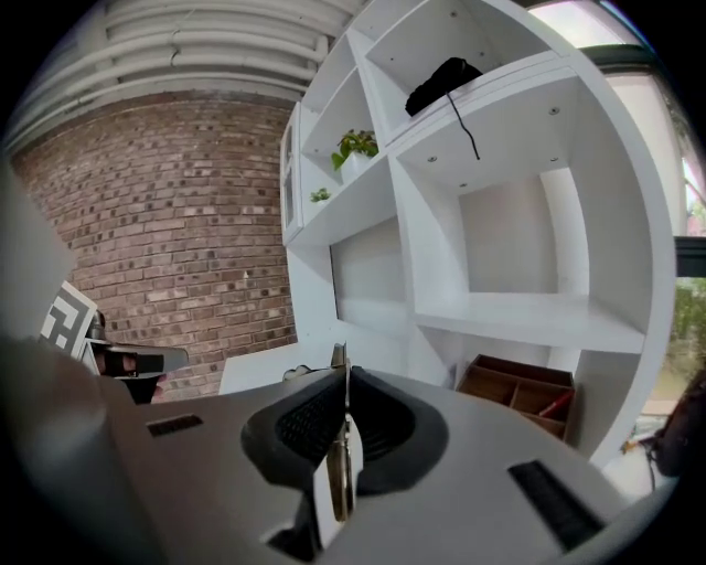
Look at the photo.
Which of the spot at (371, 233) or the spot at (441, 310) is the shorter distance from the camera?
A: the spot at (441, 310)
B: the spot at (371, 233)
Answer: A
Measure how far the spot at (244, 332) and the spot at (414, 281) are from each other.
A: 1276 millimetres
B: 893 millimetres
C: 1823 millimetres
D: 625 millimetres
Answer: B
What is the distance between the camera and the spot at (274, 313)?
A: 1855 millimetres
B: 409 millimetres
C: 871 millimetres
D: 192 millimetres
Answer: C
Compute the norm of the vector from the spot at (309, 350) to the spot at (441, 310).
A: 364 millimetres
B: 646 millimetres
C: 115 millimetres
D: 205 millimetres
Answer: B
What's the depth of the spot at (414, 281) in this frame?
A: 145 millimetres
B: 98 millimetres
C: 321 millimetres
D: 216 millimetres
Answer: D
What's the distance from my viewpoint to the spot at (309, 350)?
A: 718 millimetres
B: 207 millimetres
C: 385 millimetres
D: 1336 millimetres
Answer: A
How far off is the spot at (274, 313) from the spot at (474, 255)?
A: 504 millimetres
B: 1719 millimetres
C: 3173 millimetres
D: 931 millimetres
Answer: D
